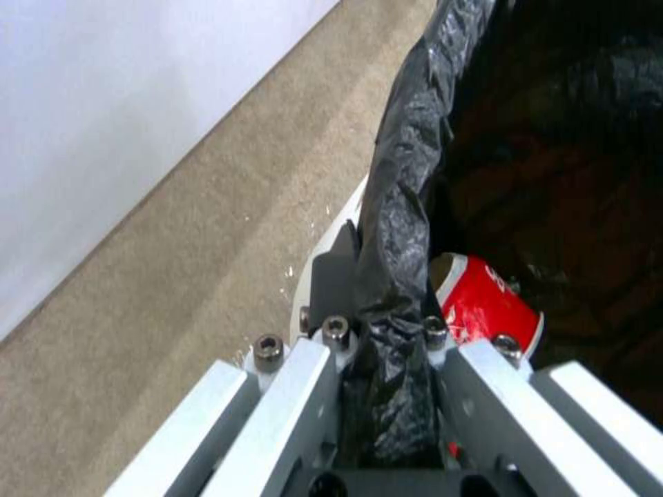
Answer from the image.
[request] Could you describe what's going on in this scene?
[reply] A metal gripper is positioned over the rim of a bin, with the edge of the plastic liner between its jaws. A piece of litter lies inside the bin, and the floor and a pale surface can be seen off to the left.
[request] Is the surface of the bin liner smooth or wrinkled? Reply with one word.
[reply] Wrinkled
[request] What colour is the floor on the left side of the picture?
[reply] The floor is a beige-brown colour.
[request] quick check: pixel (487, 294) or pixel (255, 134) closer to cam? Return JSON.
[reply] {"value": "pixel (487, 294)"}
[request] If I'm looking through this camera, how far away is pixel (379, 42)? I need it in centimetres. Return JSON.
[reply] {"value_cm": 81.9}
